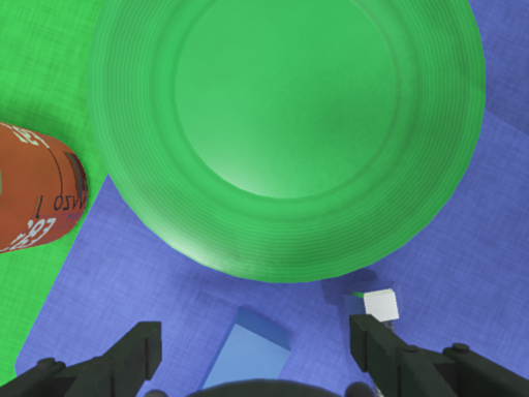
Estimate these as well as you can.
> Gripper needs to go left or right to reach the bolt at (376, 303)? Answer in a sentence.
To line up with the bolt at (376, 303), the gripper must shift right.
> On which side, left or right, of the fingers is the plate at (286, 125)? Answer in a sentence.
Measured against the claw, the plate at (286, 125) lies right.
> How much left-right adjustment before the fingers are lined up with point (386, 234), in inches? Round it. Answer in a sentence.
I need to move sideways to line up with point (386, 234), and the move is 3 inches right.
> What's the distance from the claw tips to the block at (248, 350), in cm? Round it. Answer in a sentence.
The block at (248, 350) lies roughly 7 centimetres from the fingertips.
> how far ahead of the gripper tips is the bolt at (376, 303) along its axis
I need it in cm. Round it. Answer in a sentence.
Along the tool axis, the bolt at (376, 303) sits beyond the tool tip by 7 centimetres.
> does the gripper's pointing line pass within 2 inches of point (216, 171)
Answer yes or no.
no
